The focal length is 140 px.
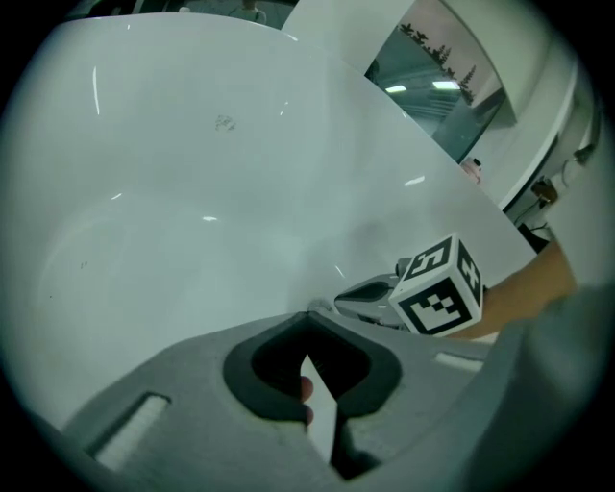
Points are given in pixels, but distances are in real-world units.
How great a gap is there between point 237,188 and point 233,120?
14.2 centimetres

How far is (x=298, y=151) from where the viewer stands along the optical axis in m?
0.264

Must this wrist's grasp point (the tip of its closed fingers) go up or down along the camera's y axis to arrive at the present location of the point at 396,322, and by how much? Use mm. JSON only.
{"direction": "down", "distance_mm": 32}

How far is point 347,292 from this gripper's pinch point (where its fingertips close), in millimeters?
139

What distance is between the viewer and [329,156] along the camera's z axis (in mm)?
272

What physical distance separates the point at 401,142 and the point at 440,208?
0.558 feet

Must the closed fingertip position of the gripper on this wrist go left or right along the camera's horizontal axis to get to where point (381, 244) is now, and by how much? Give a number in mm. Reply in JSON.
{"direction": "right", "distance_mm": 168}

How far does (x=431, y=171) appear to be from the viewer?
25.3 centimetres

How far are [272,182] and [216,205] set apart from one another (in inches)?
5.60

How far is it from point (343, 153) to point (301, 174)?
0.100 metres

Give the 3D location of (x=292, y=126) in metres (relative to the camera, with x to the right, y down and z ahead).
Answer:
(-0.030, -0.226, 0.233)

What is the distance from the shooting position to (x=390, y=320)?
135 millimetres

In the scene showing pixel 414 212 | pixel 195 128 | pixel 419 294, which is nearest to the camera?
pixel 419 294

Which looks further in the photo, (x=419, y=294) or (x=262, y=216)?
(x=262, y=216)

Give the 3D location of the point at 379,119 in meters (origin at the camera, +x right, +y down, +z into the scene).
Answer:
(0.146, -0.256, 0.226)

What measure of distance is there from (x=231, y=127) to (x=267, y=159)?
99 millimetres

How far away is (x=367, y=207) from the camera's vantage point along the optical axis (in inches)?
12.44

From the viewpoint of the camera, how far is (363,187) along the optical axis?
0.300 metres

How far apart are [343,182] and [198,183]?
325 millimetres

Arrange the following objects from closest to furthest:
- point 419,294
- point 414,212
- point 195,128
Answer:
point 419,294, point 195,128, point 414,212

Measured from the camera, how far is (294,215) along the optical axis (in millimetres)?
342

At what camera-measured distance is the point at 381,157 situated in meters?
0.266

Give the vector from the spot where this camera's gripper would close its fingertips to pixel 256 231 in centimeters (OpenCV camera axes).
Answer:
(-13.2, -8.3, 22.5)

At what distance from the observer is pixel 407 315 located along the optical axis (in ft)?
0.366

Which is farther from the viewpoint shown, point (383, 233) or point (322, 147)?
point (383, 233)

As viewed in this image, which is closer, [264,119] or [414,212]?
[264,119]

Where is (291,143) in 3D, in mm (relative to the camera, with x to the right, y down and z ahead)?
(-33, -199, 254)
